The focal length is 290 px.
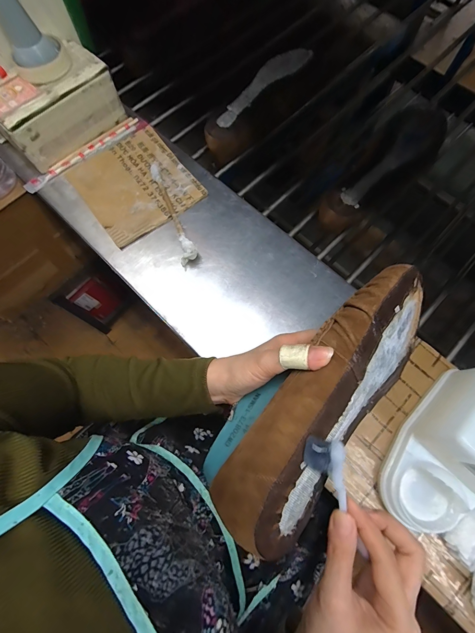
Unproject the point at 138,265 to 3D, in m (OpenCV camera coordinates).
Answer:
(-0.156, -0.080, 0.458)

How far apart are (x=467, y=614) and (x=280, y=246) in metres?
0.490

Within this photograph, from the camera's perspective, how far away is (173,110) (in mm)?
632

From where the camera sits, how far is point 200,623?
18.9 cm

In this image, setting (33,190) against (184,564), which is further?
(33,190)

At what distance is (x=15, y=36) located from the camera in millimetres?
457

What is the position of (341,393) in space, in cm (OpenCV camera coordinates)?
(7.9, 5.8, 22.0)

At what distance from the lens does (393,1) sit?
73.9 cm

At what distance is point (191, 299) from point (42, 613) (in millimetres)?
346

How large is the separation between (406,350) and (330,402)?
0.383ft

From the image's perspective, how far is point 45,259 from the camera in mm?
775

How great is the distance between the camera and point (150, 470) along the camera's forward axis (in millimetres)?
236

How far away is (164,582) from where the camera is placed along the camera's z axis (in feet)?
0.618

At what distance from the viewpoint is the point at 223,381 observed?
0.273m

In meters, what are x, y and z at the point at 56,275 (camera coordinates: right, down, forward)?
(-0.523, -0.118, 0.837)

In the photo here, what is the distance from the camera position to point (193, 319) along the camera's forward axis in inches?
16.85

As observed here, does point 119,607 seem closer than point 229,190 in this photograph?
Yes

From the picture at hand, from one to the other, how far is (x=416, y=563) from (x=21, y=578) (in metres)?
0.257

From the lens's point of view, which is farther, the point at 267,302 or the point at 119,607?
the point at 267,302

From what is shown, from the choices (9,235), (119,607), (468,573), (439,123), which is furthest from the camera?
(9,235)

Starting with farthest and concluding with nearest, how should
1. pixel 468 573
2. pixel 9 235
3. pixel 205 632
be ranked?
pixel 9 235 → pixel 468 573 → pixel 205 632

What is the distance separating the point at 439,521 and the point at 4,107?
32.00 inches

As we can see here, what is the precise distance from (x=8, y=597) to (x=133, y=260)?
0.400 metres
